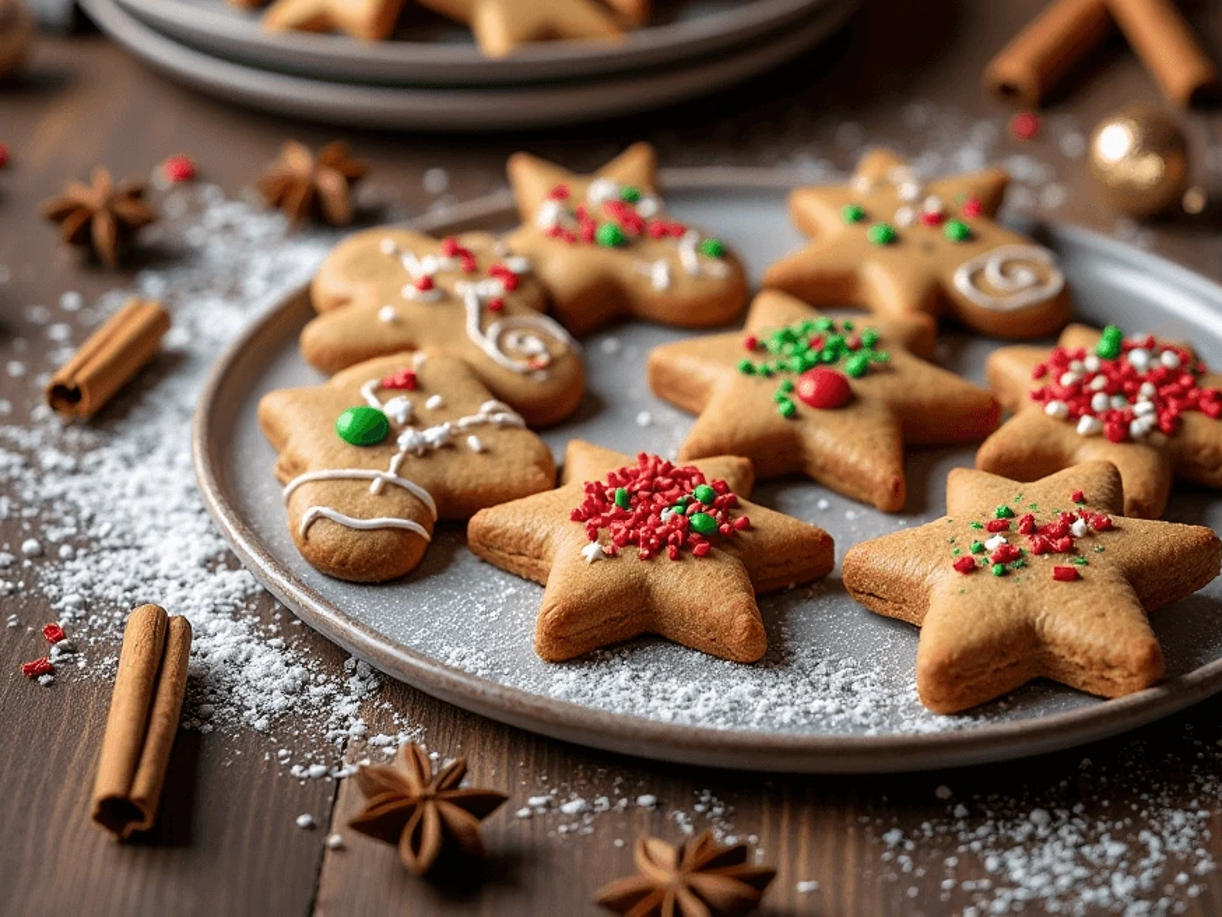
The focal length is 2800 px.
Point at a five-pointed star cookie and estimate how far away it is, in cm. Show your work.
Position in the image: (1031, 586)
Edges: (856, 598), (1217, 572)
Span in pixels = √((1217 − 856)² + (598 − 572)²) = 362 px
Actual span ≈ 7.8 cm
Depth = focal length × actual span / span in pixels = 2800 × 7.8 / 362 = 60.3 cm
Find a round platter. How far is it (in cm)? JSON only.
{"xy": [813, 624], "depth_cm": 61.1}
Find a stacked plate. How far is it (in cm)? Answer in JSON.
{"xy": [441, 46], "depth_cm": 80.8}
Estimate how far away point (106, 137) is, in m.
0.817
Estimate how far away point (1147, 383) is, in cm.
66.0
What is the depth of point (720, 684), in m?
0.593
